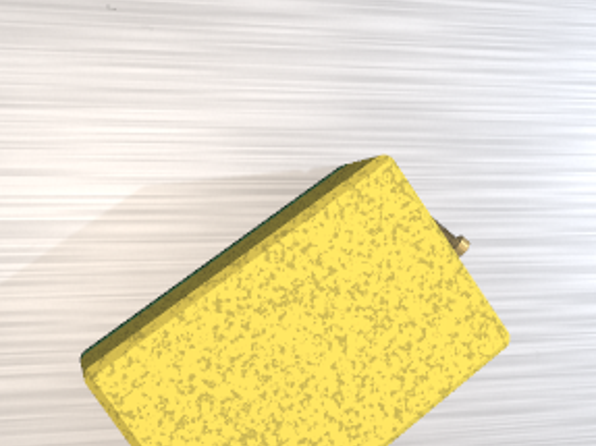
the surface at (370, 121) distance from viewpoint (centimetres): 24.7
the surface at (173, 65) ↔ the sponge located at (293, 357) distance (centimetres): 8.3
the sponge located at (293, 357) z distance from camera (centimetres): 20.5
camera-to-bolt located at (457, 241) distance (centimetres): 24.8
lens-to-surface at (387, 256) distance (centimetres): 21.2
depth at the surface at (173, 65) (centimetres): 23.3
